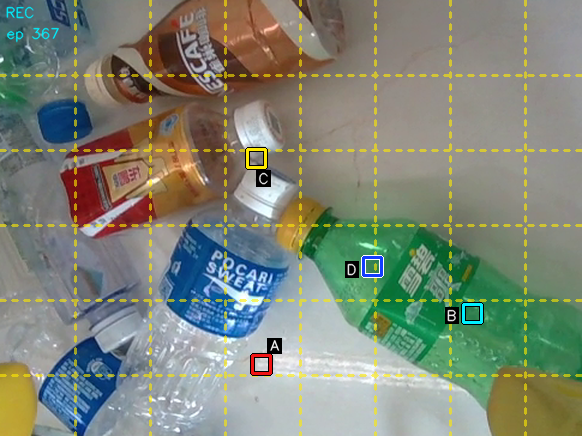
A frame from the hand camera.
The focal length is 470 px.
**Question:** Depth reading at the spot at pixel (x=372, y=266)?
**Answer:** 225 mm

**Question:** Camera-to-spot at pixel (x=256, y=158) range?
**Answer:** 258 mm

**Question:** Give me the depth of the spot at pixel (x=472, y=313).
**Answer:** 208 mm

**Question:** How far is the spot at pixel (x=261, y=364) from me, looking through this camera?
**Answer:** 303 mm

